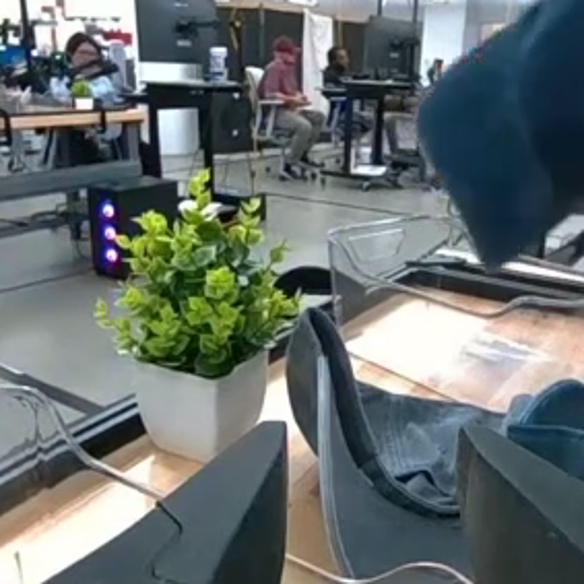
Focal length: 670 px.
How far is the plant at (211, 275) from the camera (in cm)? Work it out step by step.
Real span ≈ 11.6 cm
Endpoints: (118, 345), (263, 237)
Span in the image = √((263 − 118)² + (345 − 237)²) = 181 px
Distance from the camera = focal length × real span ÷ span in the image = 670 × 11.6 ÷ 181 = 42.9 cm
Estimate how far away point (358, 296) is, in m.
0.721
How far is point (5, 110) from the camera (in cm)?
310.5
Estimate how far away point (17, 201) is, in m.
3.575
